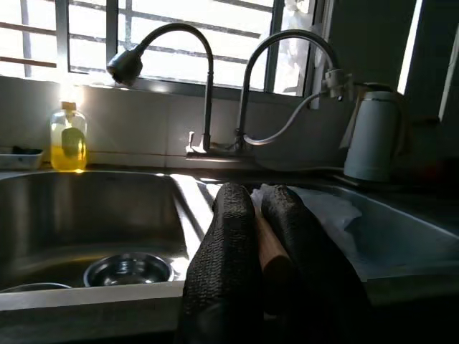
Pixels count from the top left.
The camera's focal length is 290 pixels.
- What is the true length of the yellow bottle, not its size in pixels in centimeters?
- 15 cm
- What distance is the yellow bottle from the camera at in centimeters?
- 62 cm
